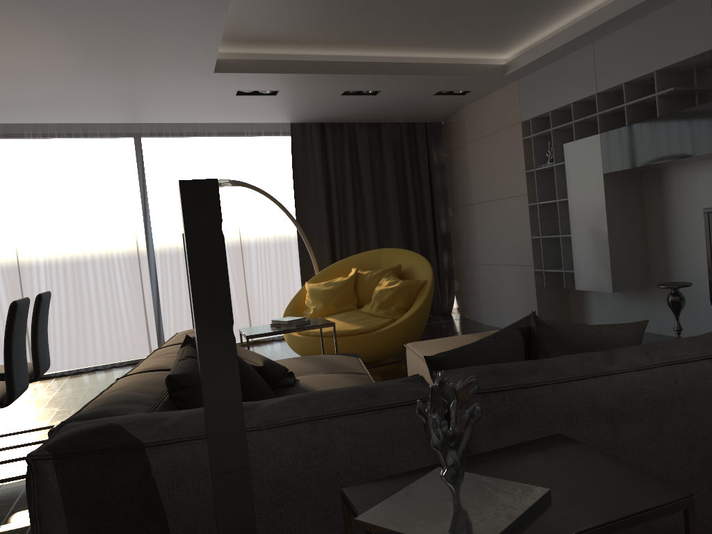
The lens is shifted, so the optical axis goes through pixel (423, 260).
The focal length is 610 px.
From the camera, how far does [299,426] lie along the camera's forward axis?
5.29 feet

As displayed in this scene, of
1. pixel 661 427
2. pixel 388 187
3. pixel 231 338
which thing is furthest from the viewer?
pixel 388 187

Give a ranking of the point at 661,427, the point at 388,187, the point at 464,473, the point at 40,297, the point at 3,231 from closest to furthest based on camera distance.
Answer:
the point at 464,473, the point at 661,427, the point at 40,297, the point at 3,231, the point at 388,187

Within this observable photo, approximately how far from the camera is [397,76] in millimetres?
5348

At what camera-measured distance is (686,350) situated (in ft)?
6.29

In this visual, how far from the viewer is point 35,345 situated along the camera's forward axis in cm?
396

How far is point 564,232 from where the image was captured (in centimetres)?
552

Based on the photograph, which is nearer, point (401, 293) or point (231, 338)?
point (231, 338)

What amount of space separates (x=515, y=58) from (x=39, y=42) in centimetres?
366

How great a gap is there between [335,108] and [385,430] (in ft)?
17.2

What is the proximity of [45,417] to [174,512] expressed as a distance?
12.8 feet

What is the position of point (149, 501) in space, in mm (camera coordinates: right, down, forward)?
(-676, 593, 1506)

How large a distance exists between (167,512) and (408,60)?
4651 millimetres

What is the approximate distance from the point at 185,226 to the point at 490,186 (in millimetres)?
5593

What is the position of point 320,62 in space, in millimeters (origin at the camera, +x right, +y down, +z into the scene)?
(-841, -1629, 5032)

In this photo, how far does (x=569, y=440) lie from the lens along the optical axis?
1.56 metres

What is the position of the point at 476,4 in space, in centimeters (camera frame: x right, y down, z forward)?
(38, -181, 431)

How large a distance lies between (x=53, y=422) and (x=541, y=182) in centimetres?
448

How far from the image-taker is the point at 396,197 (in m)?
7.64

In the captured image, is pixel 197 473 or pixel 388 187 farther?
pixel 388 187

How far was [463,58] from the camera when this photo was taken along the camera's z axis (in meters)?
5.66

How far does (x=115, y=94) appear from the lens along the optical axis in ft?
16.6

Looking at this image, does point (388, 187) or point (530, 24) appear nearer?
point (530, 24)
